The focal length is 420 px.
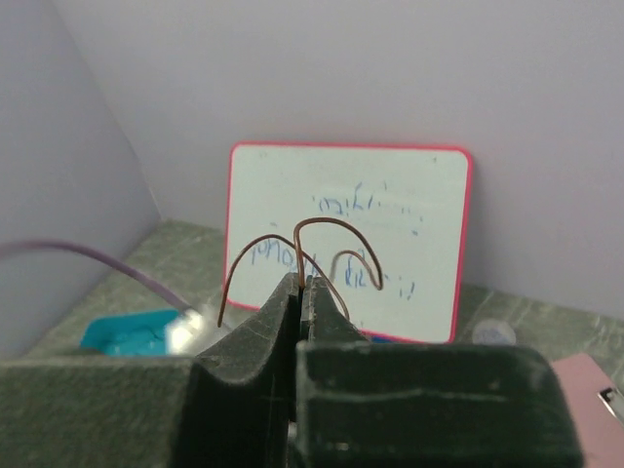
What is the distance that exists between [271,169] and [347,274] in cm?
22.4

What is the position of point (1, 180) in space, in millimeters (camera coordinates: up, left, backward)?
(94, 548, -754)

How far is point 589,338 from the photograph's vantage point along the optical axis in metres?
0.634

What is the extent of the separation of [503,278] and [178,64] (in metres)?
0.675

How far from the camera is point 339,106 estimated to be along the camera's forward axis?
64.9cm

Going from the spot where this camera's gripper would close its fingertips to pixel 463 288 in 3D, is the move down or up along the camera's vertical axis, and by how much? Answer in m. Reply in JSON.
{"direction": "down", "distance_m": 0.079}

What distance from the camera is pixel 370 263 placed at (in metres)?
0.669

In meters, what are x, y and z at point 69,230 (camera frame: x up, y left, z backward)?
(0.007, 0.501, -0.883)

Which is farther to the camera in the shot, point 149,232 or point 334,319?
point 149,232

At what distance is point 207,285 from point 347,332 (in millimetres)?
816

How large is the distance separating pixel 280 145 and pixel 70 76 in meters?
0.458

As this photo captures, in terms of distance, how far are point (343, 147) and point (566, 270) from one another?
39.7cm

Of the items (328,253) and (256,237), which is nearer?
(328,253)

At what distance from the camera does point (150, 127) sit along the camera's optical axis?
894 mm

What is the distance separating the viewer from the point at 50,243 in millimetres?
824

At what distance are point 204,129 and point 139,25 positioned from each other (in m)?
0.202

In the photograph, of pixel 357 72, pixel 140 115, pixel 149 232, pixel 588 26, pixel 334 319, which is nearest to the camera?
pixel 334 319

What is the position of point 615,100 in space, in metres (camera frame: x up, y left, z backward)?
(0.152, -0.348, -0.469)

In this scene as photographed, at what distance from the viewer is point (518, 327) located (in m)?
0.673

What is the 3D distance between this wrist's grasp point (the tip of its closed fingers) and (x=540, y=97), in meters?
0.492

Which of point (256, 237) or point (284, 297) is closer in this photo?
point (284, 297)

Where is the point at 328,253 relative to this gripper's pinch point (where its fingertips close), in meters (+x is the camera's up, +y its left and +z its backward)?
(-0.013, -0.029, -0.550)

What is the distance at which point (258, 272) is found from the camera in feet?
2.493

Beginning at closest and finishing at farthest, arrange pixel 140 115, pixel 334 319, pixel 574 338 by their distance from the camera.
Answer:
1. pixel 334 319
2. pixel 574 338
3. pixel 140 115

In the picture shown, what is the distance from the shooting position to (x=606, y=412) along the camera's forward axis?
55.1cm

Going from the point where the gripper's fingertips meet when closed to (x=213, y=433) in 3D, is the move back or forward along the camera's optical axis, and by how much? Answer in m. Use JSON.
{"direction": "back", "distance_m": 0.108}

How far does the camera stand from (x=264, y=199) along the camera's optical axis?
74.6 centimetres
